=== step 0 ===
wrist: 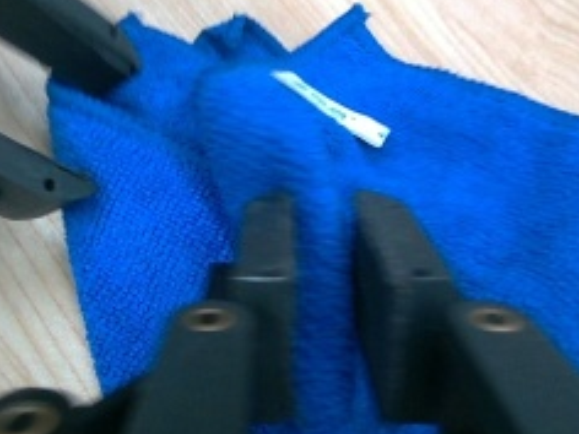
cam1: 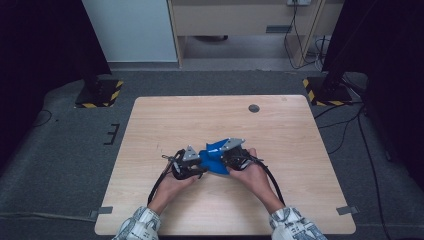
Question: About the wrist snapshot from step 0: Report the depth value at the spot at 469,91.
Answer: Looks like 0.145 meters.

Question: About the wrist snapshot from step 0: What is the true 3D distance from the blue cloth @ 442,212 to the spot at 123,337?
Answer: I'd say 0.077 meters.

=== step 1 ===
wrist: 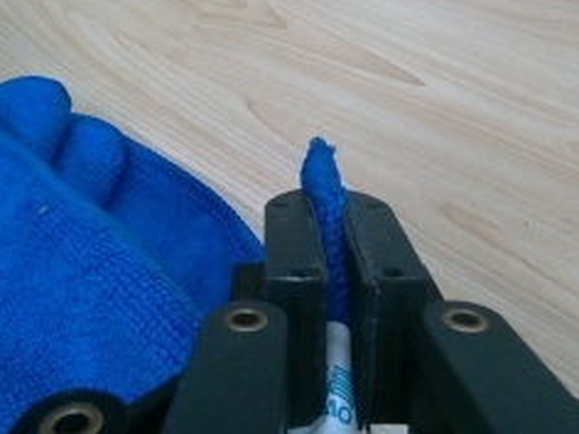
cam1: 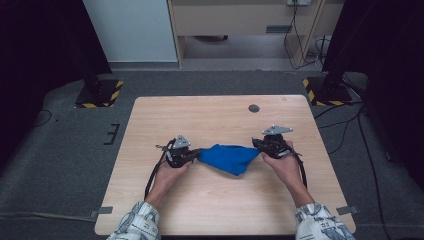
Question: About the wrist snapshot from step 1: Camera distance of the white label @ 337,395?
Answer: The depth is 0.082 meters.

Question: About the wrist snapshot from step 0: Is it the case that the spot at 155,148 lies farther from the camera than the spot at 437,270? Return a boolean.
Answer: true

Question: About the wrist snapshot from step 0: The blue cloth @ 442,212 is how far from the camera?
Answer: Approximately 0.126 meters.

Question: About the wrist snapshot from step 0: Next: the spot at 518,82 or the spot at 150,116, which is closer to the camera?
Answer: The spot at 150,116 is the nearer one.

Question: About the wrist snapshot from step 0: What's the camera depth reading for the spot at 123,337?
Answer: Estimated at 0.111 meters.

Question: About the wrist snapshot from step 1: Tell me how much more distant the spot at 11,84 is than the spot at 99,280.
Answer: It's 0.061 meters farther away.

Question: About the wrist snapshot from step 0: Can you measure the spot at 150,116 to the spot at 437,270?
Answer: About 0.091 meters, straight-line.

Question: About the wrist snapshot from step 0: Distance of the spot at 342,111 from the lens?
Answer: The spot at 342,111 sits about 0.139 meters away.

